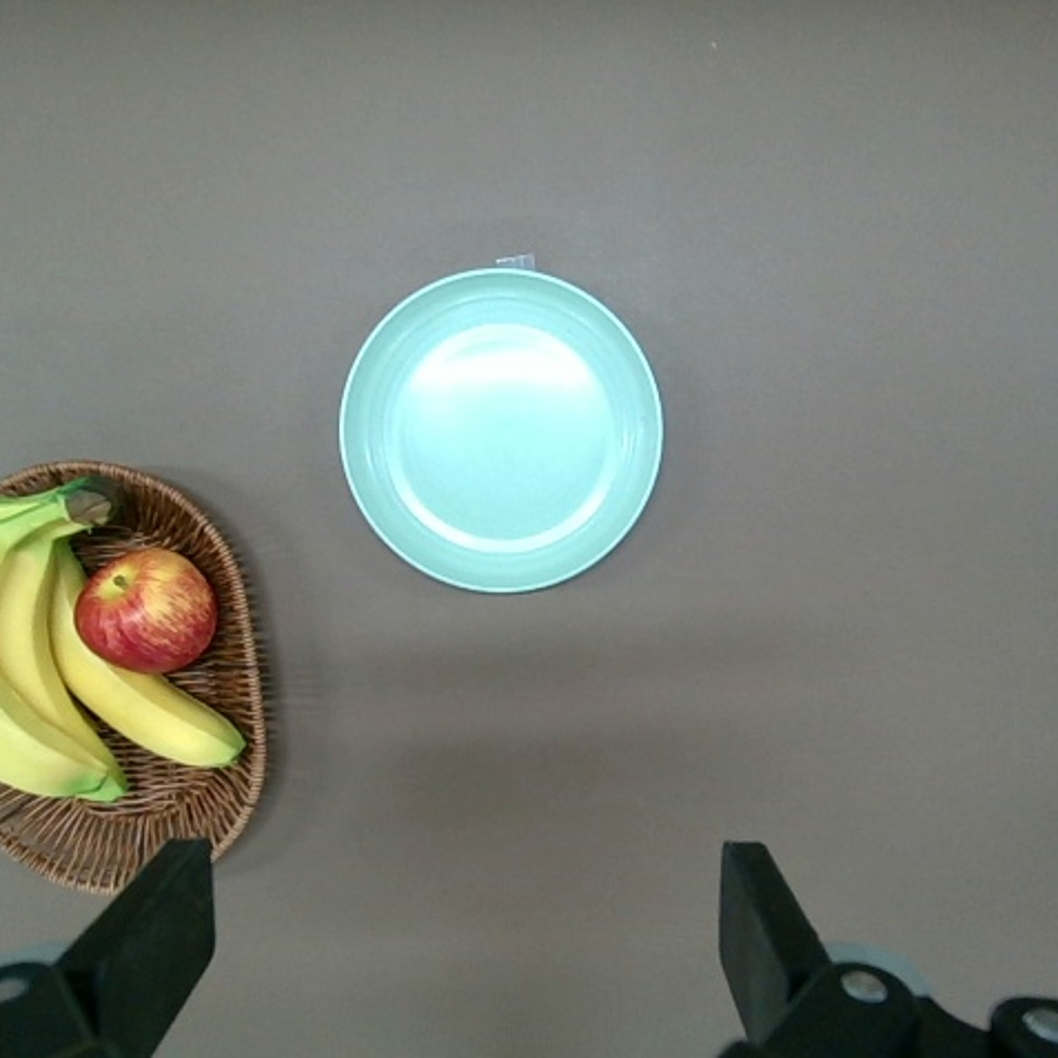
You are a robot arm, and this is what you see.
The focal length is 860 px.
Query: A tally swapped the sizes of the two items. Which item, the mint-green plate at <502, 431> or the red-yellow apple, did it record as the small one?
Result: The mint-green plate
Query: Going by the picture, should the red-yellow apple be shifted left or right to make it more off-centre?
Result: Left
